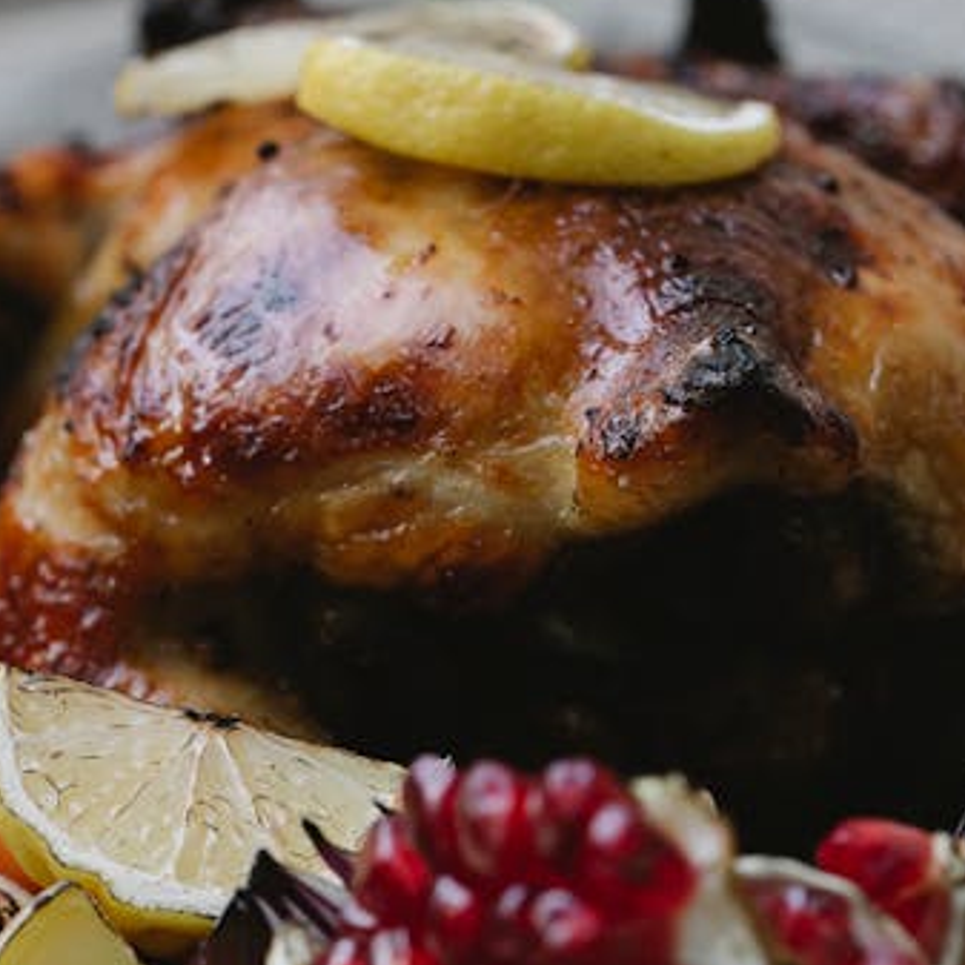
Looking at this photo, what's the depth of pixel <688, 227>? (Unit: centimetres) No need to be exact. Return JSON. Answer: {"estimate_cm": 46}
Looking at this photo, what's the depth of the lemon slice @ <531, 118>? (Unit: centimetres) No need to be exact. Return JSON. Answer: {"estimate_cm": 46}
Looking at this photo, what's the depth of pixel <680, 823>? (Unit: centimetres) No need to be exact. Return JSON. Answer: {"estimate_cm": 37}
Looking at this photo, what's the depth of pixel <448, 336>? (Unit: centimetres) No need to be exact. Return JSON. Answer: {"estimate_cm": 45}
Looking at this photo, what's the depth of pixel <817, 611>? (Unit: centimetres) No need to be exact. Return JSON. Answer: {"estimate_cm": 45}
